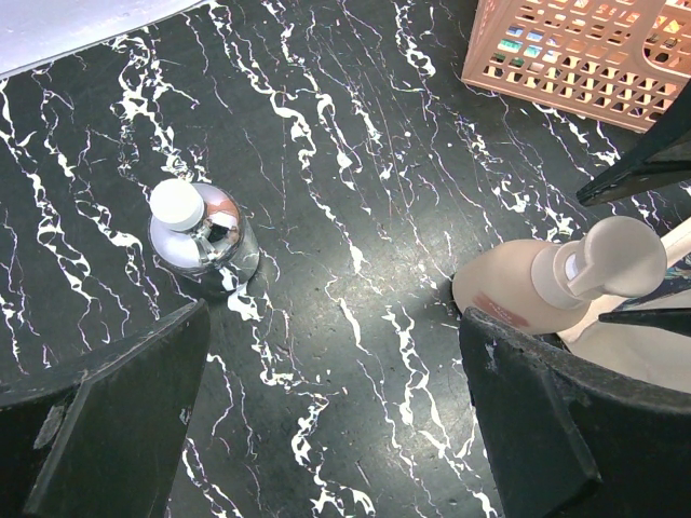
How far forward of the tool tip is the tan bottle at (538,286), along the tool axis?
Answer: approximately 3.8 in
What's the along-axis gap between the gripper tips and the white-capped bottle at (202,237)?
Answer: approximately 5.1 in
Which way, and how far, should the hand shift sideways to be centered on the tan bottle at (538,286)?
Answer: right 5.5 in
